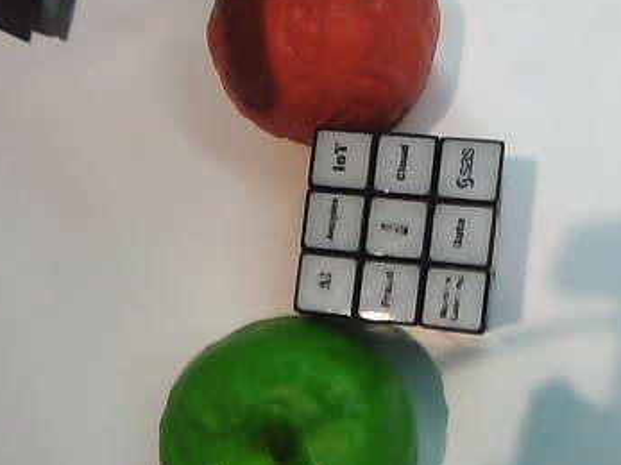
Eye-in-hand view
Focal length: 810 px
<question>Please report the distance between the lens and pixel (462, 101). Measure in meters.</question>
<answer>Around 0.295 m</answer>
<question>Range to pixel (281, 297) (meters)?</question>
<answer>Around 0.301 m</answer>
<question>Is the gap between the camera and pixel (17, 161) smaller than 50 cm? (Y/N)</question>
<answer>Y</answer>
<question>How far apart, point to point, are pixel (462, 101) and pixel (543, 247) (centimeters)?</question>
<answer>Around 6.0 cm</answer>
